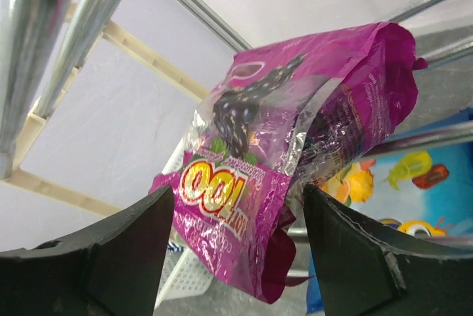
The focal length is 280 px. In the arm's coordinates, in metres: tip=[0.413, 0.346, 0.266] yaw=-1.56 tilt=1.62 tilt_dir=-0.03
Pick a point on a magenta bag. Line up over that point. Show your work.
Magenta bag: pixel (316, 93)
Where the gripper would land: (237, 191)
Offset right in the picture ≈ 0.058 m
Offset up in the picture ≈ 0.020 m
Picture right, in the arm's axes = (cos(yaw), sin(yaw)) = (cos(-1.56), sin(-1.56)) = (0.011, -1.000)
Picture up, in the arm's axes = (-sin(yaw), cos(yaw)) = (1.000, 0.011)
Move = offset right × picture right + offset up × picture up = 0.058 × (0.011, -1.000) + 0.020 × (1.000, 0.011) = (0.021, -0.058) m
Target = tip + move = (0.413, 0.346) + (0.021, -0.058) = (0.434, 0.288) m
Distance to move = √(0.021² + (-0.058)²) = 0.062 m
Lined up before moving (within 0.02 m)? 0.062 ≥ 0.02, so no
